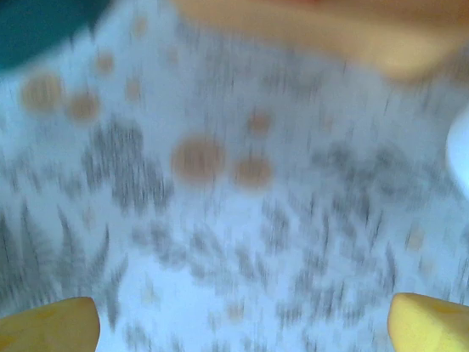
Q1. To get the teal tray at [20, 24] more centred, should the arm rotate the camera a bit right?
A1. no

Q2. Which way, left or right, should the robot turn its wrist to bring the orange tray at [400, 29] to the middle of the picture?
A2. right

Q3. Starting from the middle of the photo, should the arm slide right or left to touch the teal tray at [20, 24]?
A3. left

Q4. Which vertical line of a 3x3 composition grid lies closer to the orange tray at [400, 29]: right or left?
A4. right

